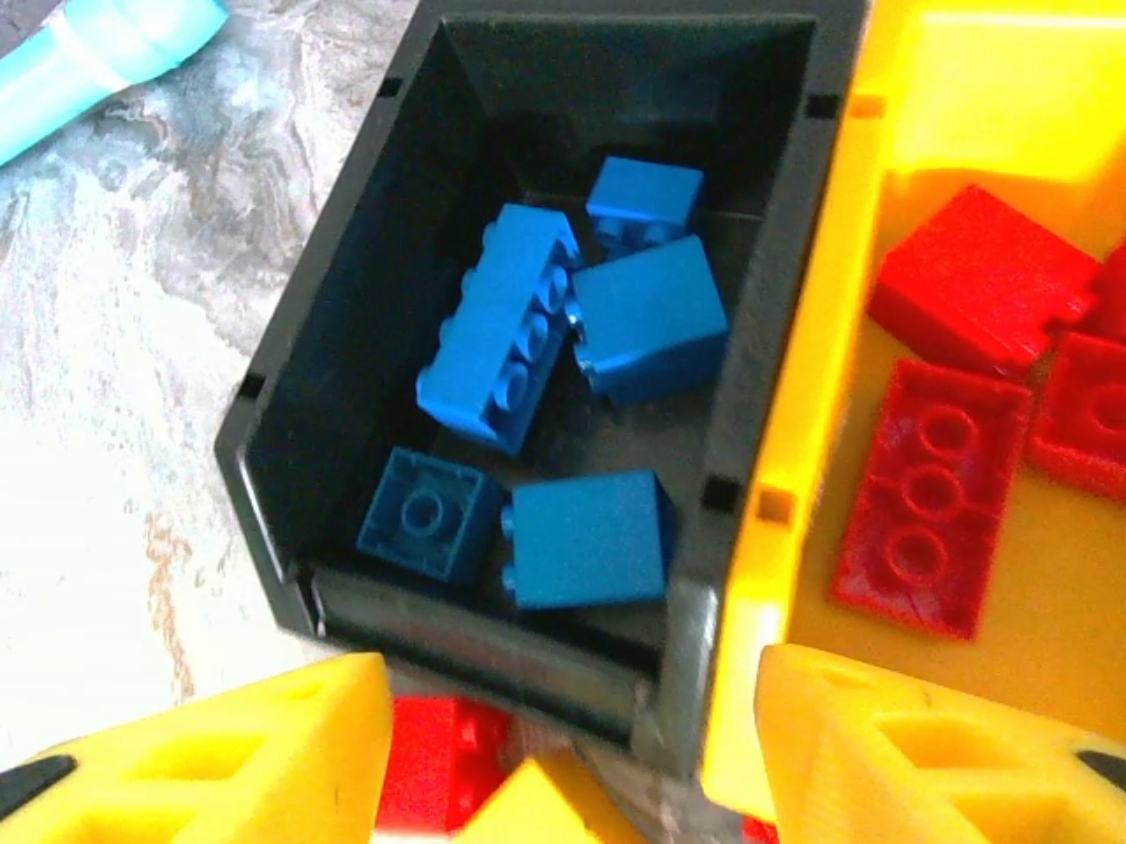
Prompt: If we keep only the pixel columns to the right of the blue brick at (x=639, y=206)'s center, is the square blue lego at (x=431, y=514)'s center kept?
Response: no

Prompt: Would light from a torch held at the blue brick at (x=639, y=206) have to travel right or left across the picture to reach the square blue lego at (x=431, y=514)?
Response: left

